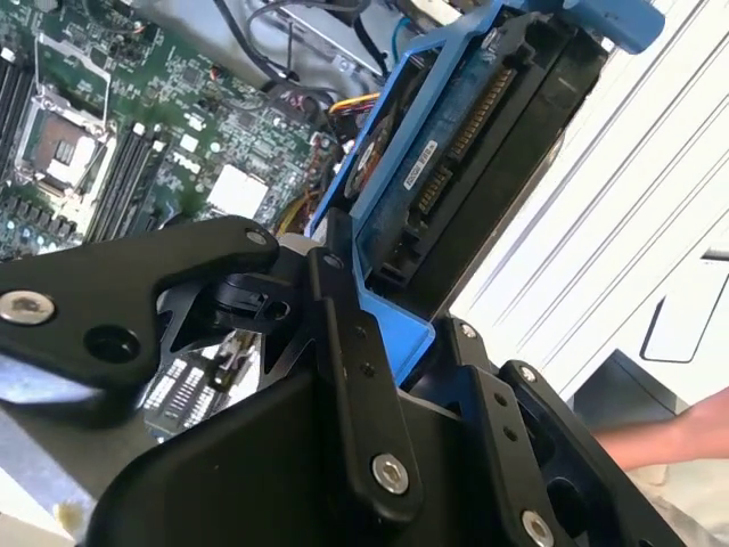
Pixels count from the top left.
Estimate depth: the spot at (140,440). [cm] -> I'd say 6.6 centimeters.
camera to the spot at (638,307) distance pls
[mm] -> Around 492 millimeters.
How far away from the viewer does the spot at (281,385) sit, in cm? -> That's 8.0 centimeters.
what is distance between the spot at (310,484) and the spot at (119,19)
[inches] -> My estimate is 17.3 inches.
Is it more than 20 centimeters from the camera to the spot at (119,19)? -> yes
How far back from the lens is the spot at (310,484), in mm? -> Its depth is about 66 millimeters.
